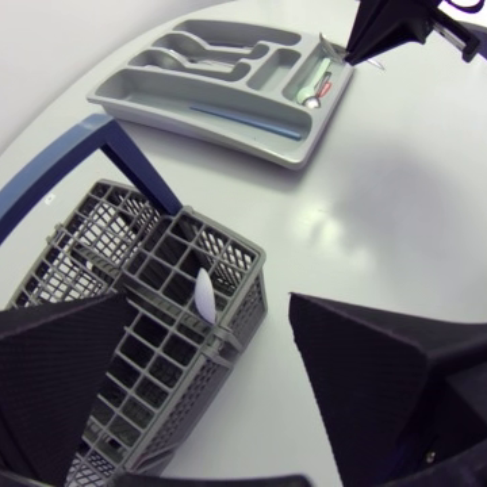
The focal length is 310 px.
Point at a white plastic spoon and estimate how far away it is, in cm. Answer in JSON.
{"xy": [204, 290], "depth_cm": 14.3}
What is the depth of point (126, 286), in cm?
18.0
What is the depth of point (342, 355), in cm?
6.7
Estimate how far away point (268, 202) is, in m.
0.33
